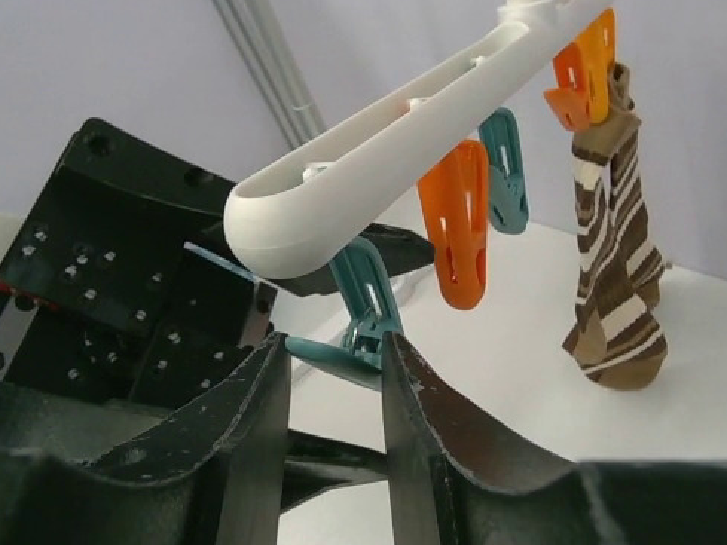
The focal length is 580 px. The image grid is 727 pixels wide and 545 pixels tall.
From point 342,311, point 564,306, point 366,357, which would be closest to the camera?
point 366,357

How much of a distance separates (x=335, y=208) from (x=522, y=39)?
13.7 centimetres

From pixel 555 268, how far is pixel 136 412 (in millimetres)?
610

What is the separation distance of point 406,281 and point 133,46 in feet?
1.730

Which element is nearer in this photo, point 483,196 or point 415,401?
point 415,401

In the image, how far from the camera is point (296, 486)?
16.8 centimetres

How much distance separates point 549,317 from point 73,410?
22.57 inches

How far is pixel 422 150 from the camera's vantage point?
15.7 centimetres

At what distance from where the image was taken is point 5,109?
75.5 centimetres

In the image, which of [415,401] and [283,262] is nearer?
[415,401]

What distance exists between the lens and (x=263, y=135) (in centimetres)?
103.0

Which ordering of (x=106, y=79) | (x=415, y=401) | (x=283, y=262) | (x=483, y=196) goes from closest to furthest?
(x=415, y=401), (x=283, y=262), (x=483, y=196), (x=106, y=79)

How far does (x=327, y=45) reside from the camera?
2.646ft

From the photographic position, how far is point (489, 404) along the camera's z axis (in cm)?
60.6

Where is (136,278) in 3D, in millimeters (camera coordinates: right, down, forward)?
(-76, 2, 192)

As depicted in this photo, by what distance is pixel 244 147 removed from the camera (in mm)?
1013

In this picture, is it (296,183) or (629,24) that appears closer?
(296,183)

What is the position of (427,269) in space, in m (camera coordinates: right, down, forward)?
(0.083, -0.004, 0.768)

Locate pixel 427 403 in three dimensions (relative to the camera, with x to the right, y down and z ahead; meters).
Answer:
(0.011, 0.022, 0.097)

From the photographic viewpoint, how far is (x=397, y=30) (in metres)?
0.689

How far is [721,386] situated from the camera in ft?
1.759

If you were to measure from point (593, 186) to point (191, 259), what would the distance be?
260mm

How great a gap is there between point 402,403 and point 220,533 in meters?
0.045
